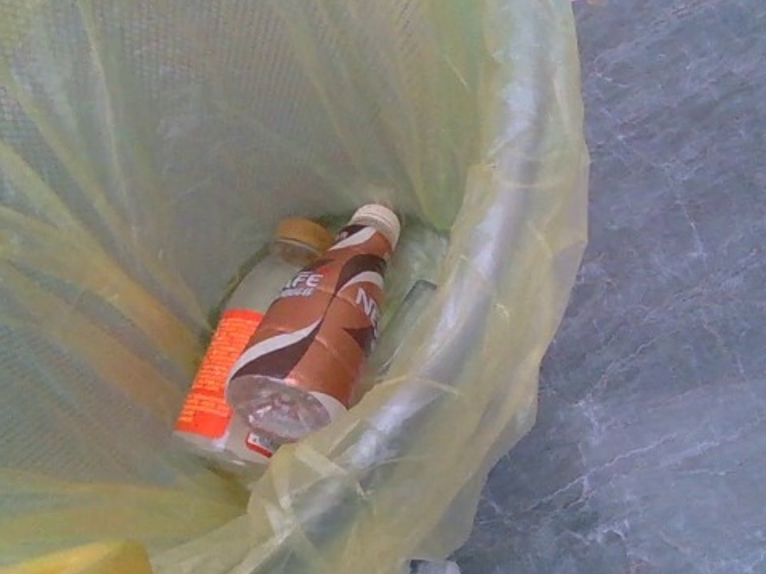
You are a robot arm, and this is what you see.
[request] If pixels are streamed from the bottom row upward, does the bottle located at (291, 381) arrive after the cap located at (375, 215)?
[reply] No
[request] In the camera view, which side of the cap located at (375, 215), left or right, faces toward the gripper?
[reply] Right
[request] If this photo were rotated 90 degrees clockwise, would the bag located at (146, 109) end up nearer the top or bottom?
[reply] Top
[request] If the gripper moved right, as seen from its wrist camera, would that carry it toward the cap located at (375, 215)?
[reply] No
